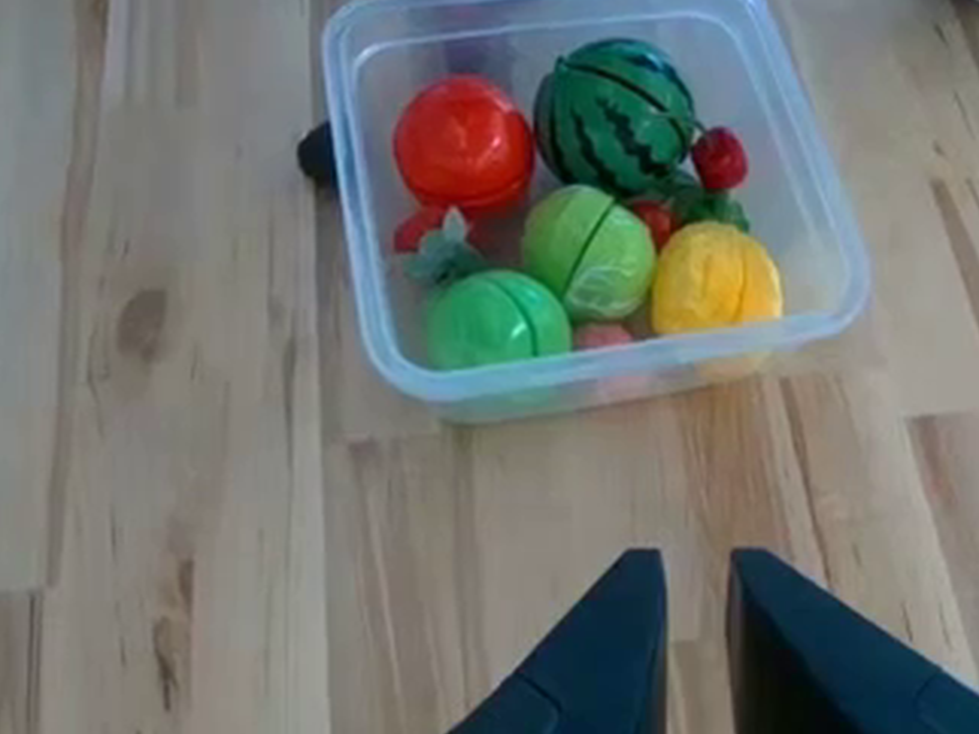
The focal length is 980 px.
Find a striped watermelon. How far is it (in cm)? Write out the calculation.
Pixel: (613, 119)
Opposite edges: (534, 118), (692, 118)
Size in the image = 692 - 534 = 158 px
Real size ~ 6.3 cm
Distance = focal length * real size / size in the image = 980 * 6.3 / 158 = 39.1 cm
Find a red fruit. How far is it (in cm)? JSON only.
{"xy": [713, 150], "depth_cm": 40.1}
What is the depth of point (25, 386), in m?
0.380
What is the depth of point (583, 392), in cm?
36.7
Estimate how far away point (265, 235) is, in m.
0.421
